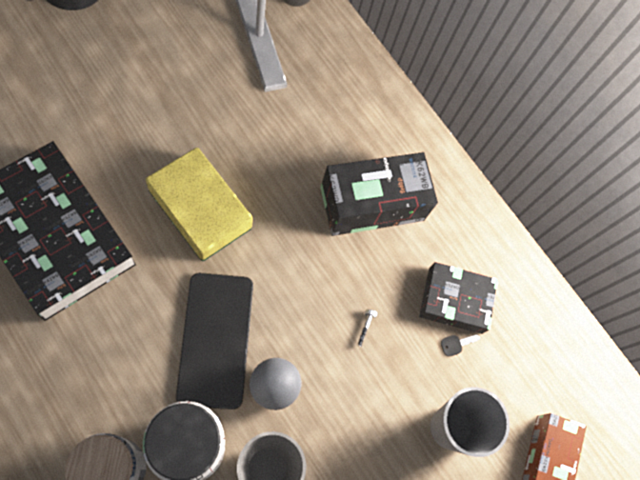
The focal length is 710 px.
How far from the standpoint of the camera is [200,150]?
85.6 centimetres

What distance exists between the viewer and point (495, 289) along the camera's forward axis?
85.3cm

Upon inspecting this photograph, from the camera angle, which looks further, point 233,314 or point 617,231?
point 617,231

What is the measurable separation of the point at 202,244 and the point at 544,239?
727 millimetres

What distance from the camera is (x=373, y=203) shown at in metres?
0.83

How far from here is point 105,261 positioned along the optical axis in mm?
801

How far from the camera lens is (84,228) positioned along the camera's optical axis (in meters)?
0.81

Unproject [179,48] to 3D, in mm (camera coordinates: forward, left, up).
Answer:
(936, 183, 250)

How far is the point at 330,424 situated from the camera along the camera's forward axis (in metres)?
0.81

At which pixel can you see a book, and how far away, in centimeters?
(48, 230), 80.4 centimeters

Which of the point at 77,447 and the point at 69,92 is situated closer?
the point at 77,447

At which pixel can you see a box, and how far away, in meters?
(458, 298), 0.843 meters

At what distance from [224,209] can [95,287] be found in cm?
17.1

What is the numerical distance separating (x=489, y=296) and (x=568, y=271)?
1.662ft

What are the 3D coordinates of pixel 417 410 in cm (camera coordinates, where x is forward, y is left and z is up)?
(82.4, -11.3, -19.8)

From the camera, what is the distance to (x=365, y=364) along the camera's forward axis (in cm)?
83.4

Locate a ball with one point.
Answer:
[275, 384]

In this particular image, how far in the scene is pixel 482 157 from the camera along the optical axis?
1331 mm

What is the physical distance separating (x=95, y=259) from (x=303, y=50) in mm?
390

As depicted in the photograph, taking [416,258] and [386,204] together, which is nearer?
[386,204]
